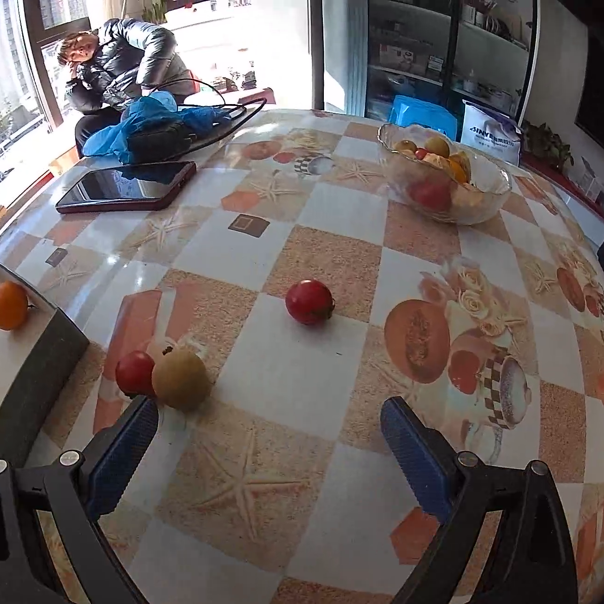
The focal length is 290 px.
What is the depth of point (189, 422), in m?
0.12
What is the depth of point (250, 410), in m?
0.13
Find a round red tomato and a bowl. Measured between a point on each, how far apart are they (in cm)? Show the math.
Round red tomato: pixel (310, 303), depth ≈ 13.7 cm
Bowl: pixel (421, 185), depth ≈ 17.5 cm
Offset in the image plane ≈ 13.1 cm
Depth offset = 17.5 − 13.7 = 3.8 cm
Total distance = √(offset in the image plane² + depth offset²) = √(13.1² + 3.8²) = 13.6 cm
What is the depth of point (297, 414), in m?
0.12
